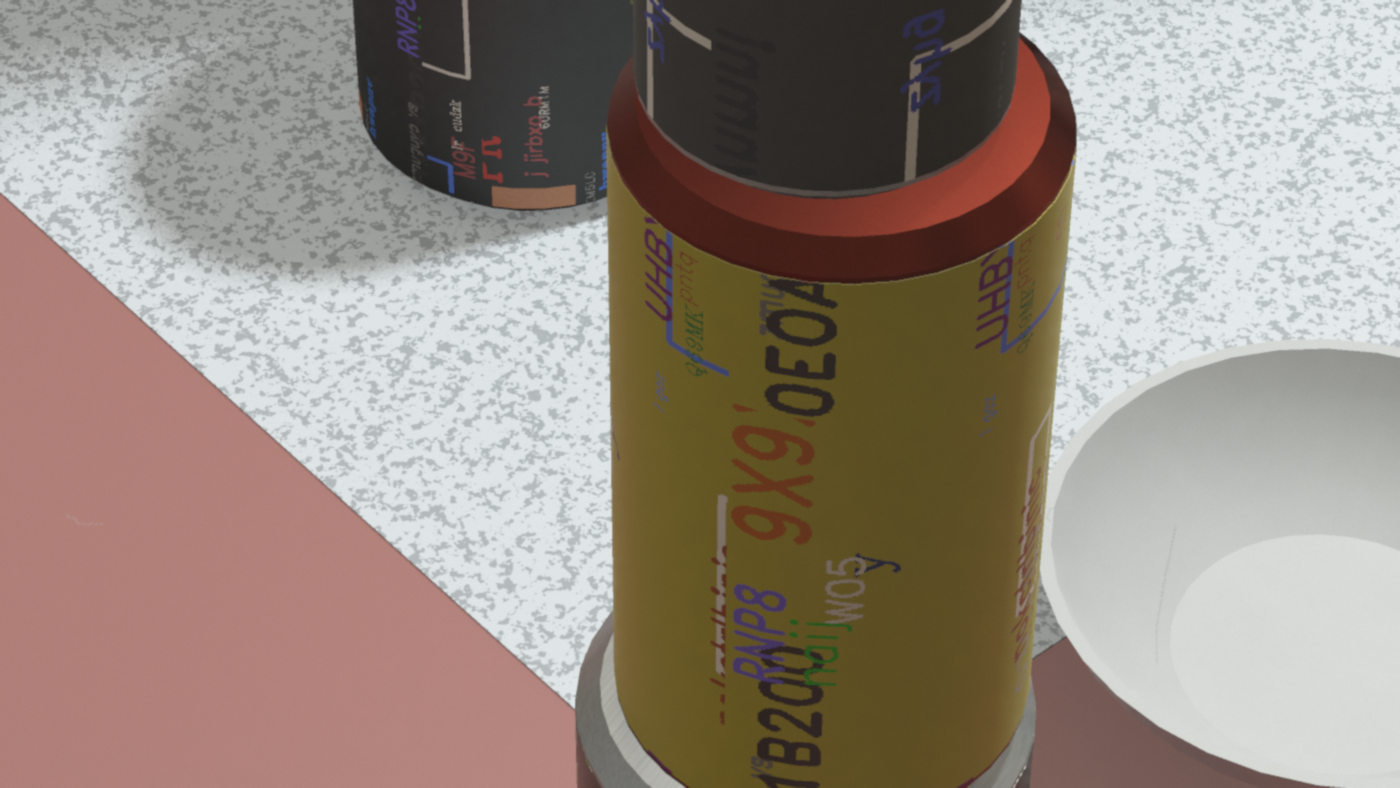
1. Please tell me the depth of the can at [833, 455] as seen from the camera. I need it in mm.
585 mm
2. Judging from the image, how far is the can at [833, 455] from the spot at [986, 212]? I need it in mm.
43 mm
3. How far does the camera sit from the spot at [1061, 525]? I need it in mm.
854 mm
4. Looking at this photo, what's the depth of the spot at [1338, 380]? I need it in mm.
889 mm
5. Could you estimate how far the spot at [1370, 626] is from the camera? I need it in mm.
869 mm
6. How far is the spot at [230, 411] from me, looking through this camera? I need it in mm.
921 mm
